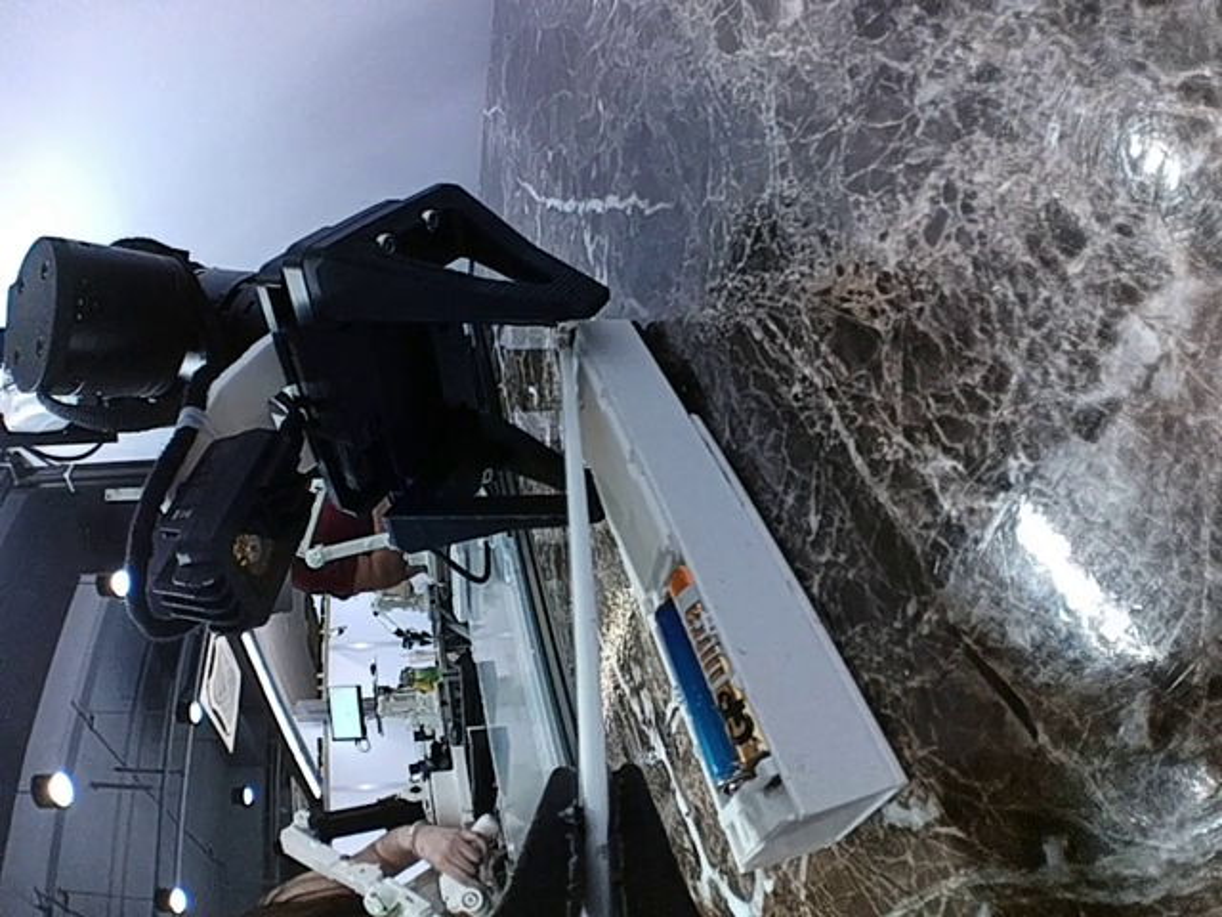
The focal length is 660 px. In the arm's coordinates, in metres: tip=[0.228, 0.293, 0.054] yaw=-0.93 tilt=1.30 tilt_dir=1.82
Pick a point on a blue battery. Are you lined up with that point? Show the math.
Blue battery: pixel (715, 744)
Where the gripper would land if lowered vertically: (729, 766)
Error right in the picture: about -0.006 m
Error up in the picture: about 0.002 m
Picture right, in the arm's axes = (cos(yaw), sin(yaw)) = (cos(-0.93), sin(-0.93)) = (0.598, -0.802)
Picture up, in the arm's axes = (-sin(yaw), cos(yaw)) = (0.802, 0.598)
Move = error right * picture right + error up * picture up = -0.006 * (0.598, -0.802) + 0.002 * (0.802, 0.598) = (-0.002, 0.006) m
Goal = tip + move = (0.228, 0.293) + (-0.002, 0.006) = (0.226, 0.299) m
Length of the move = sqrt((-0.002)^2 + 0.006^2) = 0.006 m
Lined up (within 0.02 m)? 0.006 < 0.02, so yes
